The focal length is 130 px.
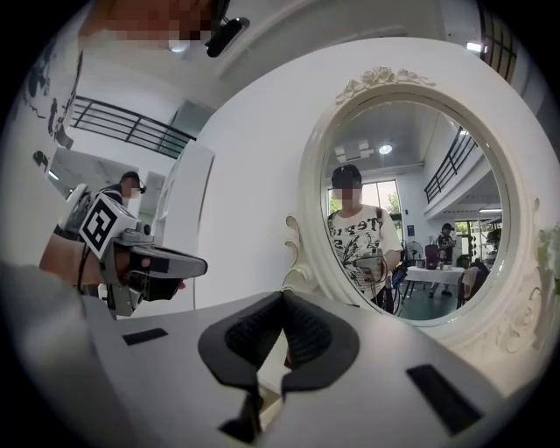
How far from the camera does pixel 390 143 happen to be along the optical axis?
0.250m

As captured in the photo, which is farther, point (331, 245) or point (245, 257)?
point (245, 257)

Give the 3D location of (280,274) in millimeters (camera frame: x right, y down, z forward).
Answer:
(-7, 151, 390)

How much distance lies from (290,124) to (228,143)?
64.9 cm

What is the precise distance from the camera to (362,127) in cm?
28.6

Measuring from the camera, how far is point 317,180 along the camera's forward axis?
305 millimetres

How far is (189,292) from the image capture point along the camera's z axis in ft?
2.782

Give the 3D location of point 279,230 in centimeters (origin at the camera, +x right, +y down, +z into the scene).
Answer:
(-1.0, 1.8, 42.3)

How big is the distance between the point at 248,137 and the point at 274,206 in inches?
21.45

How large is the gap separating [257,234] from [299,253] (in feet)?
0.746

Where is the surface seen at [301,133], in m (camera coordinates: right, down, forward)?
(0.070, -0.343, 0.433)

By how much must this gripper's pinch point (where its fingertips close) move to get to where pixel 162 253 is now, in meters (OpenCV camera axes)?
(-0.152, -0.016, 0.030)

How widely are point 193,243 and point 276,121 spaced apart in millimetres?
1010

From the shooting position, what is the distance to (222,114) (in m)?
1.354

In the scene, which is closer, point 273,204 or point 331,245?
point 331,245

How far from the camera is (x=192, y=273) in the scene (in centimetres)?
15.9

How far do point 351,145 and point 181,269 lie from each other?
450 millimetres

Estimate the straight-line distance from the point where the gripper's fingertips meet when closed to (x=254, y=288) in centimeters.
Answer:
40.4

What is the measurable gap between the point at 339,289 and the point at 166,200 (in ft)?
4.218

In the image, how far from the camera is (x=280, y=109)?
0.553m

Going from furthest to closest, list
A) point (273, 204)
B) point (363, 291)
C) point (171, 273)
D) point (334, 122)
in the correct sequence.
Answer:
point (273, 204) > point (334, 122) > point (363, 291) > point (171, 273)

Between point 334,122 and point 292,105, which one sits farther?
point 292,105

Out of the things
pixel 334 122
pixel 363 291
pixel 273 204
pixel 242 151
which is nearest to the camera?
pixel 363 291

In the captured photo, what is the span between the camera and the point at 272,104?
0.617m

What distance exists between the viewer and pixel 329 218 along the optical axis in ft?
0.956

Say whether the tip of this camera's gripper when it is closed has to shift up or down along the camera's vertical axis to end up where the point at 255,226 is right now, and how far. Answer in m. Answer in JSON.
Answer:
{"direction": "up", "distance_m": 0.049}

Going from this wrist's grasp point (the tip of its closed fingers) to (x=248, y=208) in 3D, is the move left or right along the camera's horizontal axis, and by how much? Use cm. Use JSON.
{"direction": "left", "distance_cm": 14.1}
